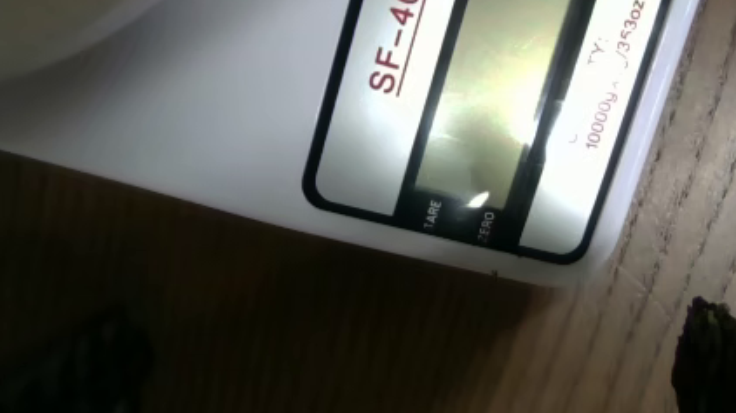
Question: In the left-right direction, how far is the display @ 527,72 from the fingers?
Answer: Right by 20 millimeters.

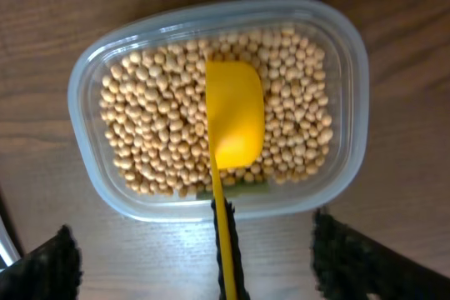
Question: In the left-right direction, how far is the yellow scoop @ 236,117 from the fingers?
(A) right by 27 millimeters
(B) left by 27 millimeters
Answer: (A)

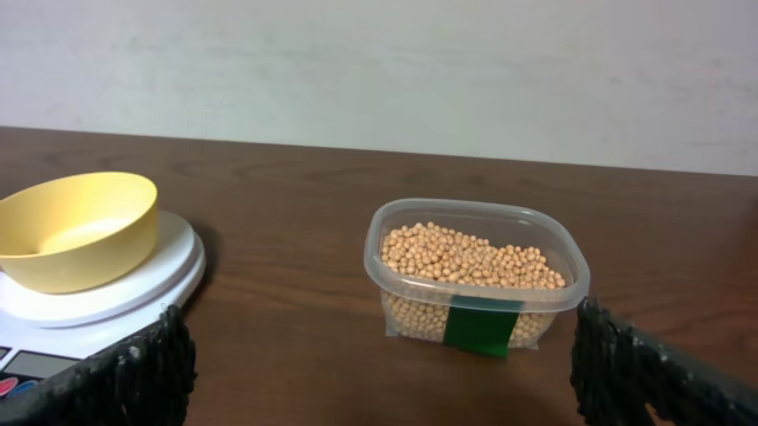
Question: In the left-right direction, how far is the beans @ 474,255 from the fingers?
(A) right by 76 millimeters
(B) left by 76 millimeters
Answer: (A)

